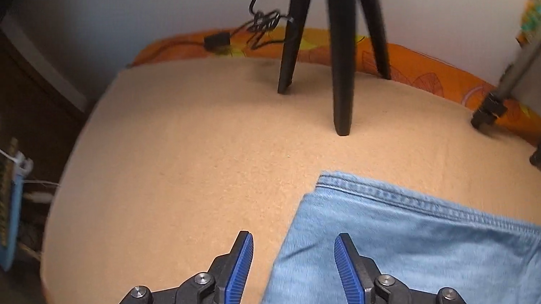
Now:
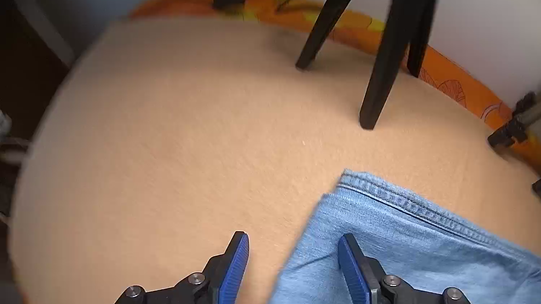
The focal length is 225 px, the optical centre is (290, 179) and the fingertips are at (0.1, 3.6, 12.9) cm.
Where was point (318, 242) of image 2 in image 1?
[300, 233]
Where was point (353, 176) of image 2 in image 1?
[327, 175]
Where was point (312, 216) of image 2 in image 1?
[296, 213]
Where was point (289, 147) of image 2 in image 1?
[277, 160]
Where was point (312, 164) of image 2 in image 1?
[296, 172]
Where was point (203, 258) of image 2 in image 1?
[211, 258]
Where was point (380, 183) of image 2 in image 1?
[350, 177]
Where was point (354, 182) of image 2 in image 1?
[328, 180]
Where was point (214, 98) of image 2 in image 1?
[214, 129]
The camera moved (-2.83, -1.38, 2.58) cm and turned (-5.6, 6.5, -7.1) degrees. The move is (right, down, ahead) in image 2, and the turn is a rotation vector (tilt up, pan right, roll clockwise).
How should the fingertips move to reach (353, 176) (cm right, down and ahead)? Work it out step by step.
Match in image 1: (327, 175)
Lens distortion: small
With the camera's turn undone = (327, 175) rotated by (5.6, -6.5, 7.1) degrees = (303, 156)
Disparity in x = 303 - 353 = -50 px
Pixels from centre = 303 - 290 = 13 px
Depth = (focal length * move right - pixels from centre * move ahead) / disparity = (225 * (-2.83) - 13 * 2.58) / (-50) = (-636.75 - 33.54) / (-50) = -670.29 / (-50) = 13.4 cm
Right of the camera = (x - centre x) * depth / focal length = (353 - 290) * 13.4 / 225 = 3.8 cm
Down from the camera = (y - centre y) * depth / focal length = (176 - 179) * 13.4 / 225 = -0.2 cm
Offset = (right, down, depth) - fingertips = (3.8, -0.2, 13.4) - (0.1, 3.6, 12.9) = (3.7, -3.8, 0.5) cm
Would closing now pinch that exact spot? no
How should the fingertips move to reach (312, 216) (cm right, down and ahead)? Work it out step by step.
Match in image 1: (296, 213)
Lens distortion: small
With the camera's turn undone = (296, 213) rotated by (5.6, -6.5, 7.1) degrees = (268, 190)
Disparity in x = 268 - 312 = -44 px
Pixels from centre = 268 - 290 = -22 px
Depth = (focal length * move right - pixels from centre * move ahead) / disparity = (225 * (-2.83) - (-22) * 2.58) / (-44) = (-636.75 - (-56.76)) / (-44) = -579.99 / (-44) = 13.2 cm
Right of the camera = (x - centre x) * depth / focal length = (312 - 290) * 13.2 / 225 = 1.3 cm
Down from the camera = (y - centre y) * depth / focal length = (216 - 179) * 13.2 / 225 = 2.2 cm
Offset = (right, down, depth) - fingertips = (1.3, 2.2, 13.2) - (0.1, 3.6, 12.9) = (1.2, -1.4, 0.3) cm
Would closing now pinch that exact spot? maybe
